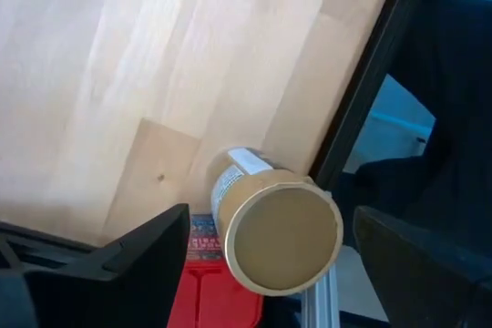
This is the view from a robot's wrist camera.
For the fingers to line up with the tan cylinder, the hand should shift 0.8cm to the right.
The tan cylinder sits 13.6cm from the camera.
